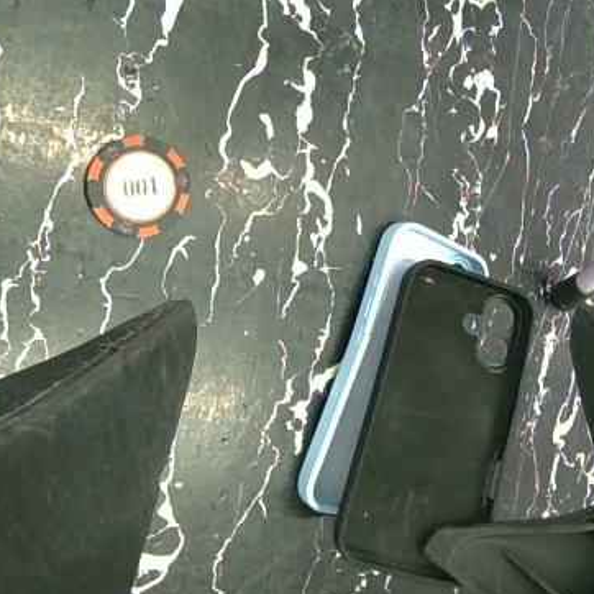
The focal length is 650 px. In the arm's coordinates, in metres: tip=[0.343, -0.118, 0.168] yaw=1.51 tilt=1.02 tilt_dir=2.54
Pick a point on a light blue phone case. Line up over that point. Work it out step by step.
Light blue phone case: at (407, 243)
Spot straight below the gripper: (152, 267)
Error right in the image ≈ 0.133 m
Error up in the image ≈ 0.006 m
Image right, in the arm's axes = (cos(yaw), sin(yaw)) = (cos(1.51), sin(1.51)) = (0.061, 0.998)
Image up, in the arm's axes = (-sin(yaw), cos(yaw)) = (-0.998, 0.061)
Move = error right × image right + error up × image up = 0.133 × (0.061, 0.998) + 0.006 × (-0.998, 0.061) = (0.002, 0.133) m
Goal = tip + move = (0.343, -0.118) + (0.002, 0.133) = (0.345, 0.015) m
Distance to move = √(0.002² + 0.133²) = 0.133 m
Lined up before the move (within 0.02 m)? 0.133 ≥ 0.02, so no
